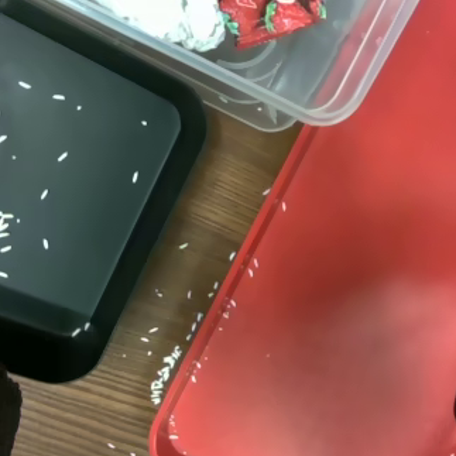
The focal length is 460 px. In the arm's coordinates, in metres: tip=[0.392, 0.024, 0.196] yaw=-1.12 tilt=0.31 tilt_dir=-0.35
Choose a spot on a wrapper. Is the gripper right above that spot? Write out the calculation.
Wrapper: at (266, 2)
Going straight down, the gripper lands at: (164, 206)
Gap right in the picture: about 0.050 m
Gap up in the picture: about 0.109 m
Picture right, in the arm's axes = (cos(yaw), sin(yaw)) = (cos(-1.12), sin(-1.12)) = (0.436, -0.900)
Picture up, in the arm's axes = (-sin(yaw), cos(yaw)) = (0.900, 0.436)
Move = gap right * picture right + gap up * picture up = 0.050 * (0.436, -0.900) + 0.109 * (0.900, 0.436) = (0.120, 0.003) m
Target = tip + move = (0.392, 0.024) + (0.120, 0.003) = (0.512, 0.027) m
Length of the move = sqrt(0.120^2 + 0.003^2) = 0.120 m
Lined up (within 0.02 m)? 0.120 >= 0.02, so no
